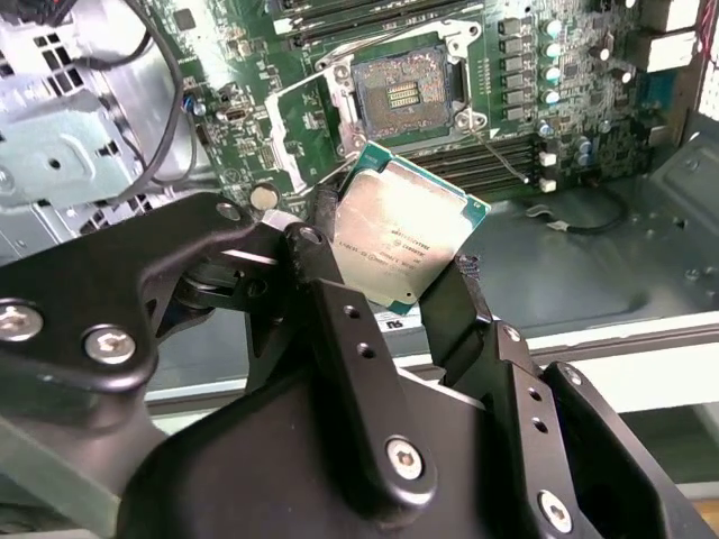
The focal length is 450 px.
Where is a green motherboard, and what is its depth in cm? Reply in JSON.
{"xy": [296, 81], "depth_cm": 28.5}
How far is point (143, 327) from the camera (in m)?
0.066
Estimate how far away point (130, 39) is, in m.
0.284
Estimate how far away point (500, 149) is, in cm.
30.7
